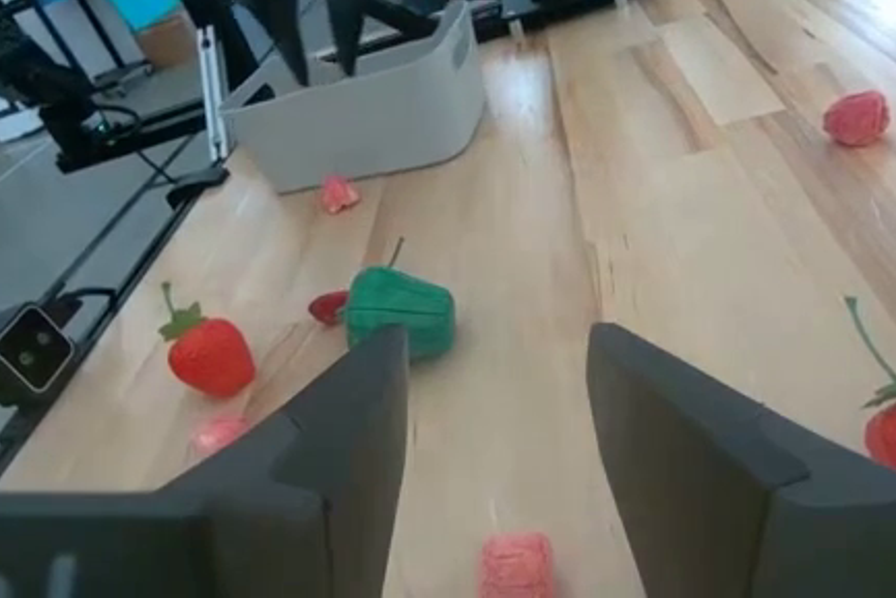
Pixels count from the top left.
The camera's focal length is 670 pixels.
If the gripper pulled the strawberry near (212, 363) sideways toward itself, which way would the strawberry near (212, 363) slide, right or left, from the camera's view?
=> right
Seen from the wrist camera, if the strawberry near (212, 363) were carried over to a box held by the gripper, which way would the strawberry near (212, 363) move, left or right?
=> right
